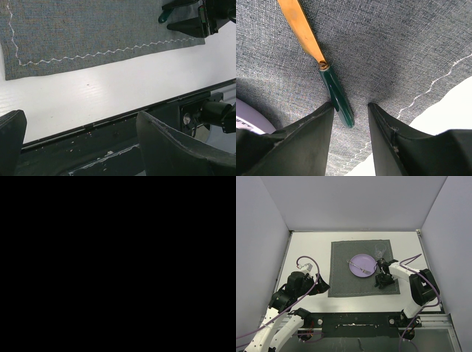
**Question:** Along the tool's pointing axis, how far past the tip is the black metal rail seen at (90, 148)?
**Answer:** approximately 0.082 meters

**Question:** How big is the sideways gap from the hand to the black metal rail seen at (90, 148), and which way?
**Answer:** right by 0.010 meters

